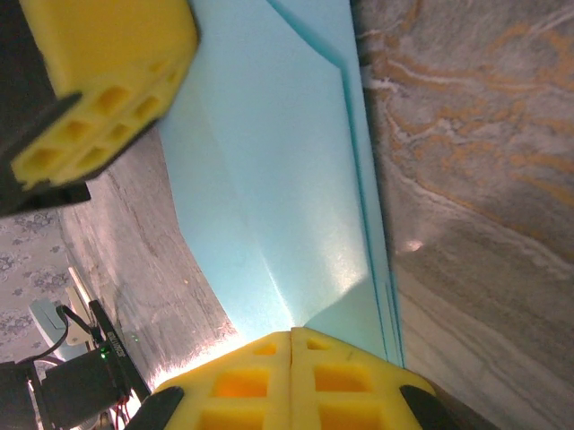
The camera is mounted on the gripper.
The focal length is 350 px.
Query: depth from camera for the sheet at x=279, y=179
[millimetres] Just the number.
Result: 82
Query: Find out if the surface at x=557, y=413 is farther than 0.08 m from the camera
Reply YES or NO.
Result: NO
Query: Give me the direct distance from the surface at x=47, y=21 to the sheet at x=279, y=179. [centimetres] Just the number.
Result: 6
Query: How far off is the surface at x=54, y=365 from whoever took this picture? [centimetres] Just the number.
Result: 37
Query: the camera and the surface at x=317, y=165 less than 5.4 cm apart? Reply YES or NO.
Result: NO
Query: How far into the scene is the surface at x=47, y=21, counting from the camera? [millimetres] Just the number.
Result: 73
